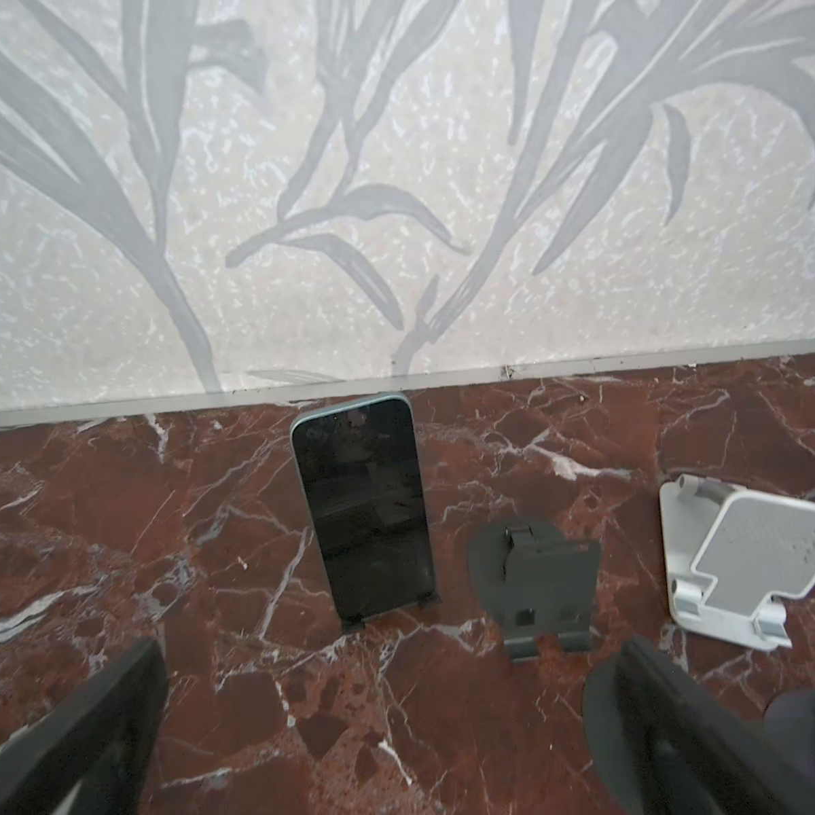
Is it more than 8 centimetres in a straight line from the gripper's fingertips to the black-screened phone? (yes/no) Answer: yes
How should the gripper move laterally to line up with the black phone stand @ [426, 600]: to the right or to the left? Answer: right
